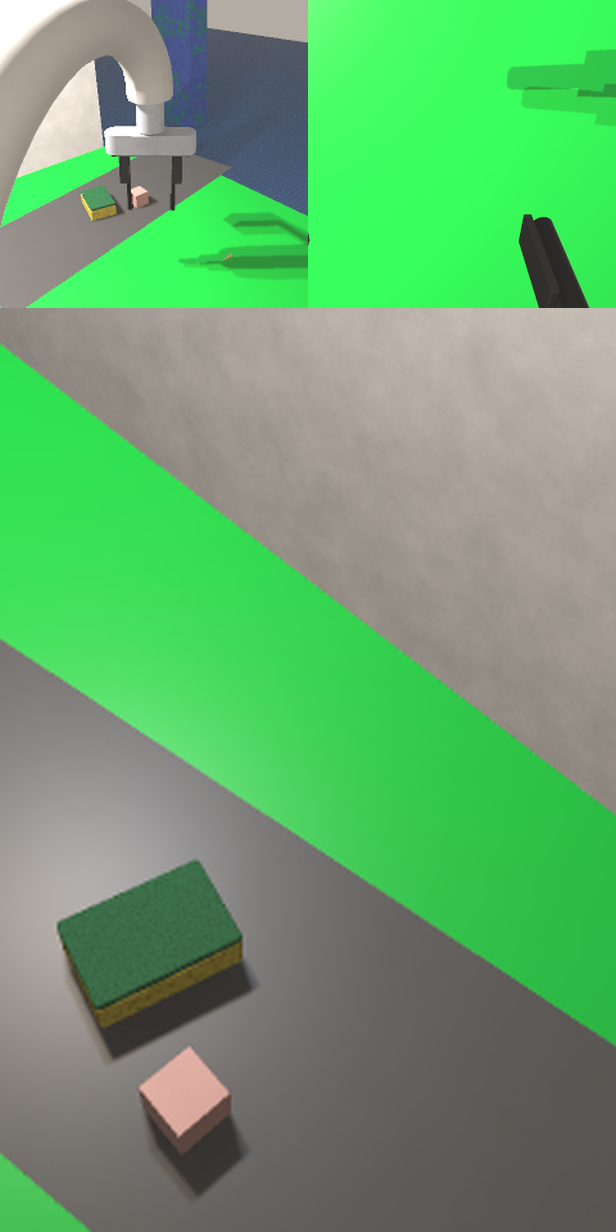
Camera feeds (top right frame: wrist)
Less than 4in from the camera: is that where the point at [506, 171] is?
nope
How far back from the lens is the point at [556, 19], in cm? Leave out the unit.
21.0
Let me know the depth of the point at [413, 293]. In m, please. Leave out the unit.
0.322
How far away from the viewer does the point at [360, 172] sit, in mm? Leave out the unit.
254
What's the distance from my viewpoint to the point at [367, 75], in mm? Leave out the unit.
219
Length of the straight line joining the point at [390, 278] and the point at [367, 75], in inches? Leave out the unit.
6.6
